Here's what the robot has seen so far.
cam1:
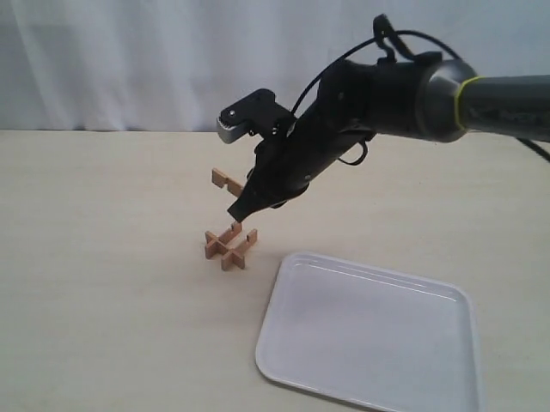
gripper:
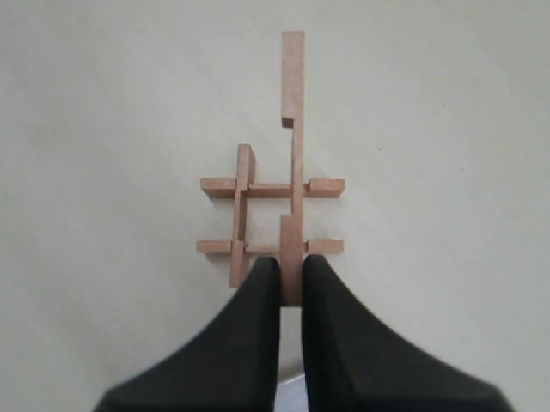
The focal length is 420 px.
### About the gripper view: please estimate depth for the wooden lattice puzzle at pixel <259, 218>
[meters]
The wooden lattice puzzle at pixel <259, 218> sits about 0.244 metres away.

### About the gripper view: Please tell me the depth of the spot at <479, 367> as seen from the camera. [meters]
0.230 metres from the camera.

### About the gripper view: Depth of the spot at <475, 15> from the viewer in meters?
The spot at <475, 15> sits about 0.269 metres away.

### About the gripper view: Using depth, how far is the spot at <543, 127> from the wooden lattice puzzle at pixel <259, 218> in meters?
My estimate is 0.178 metres.

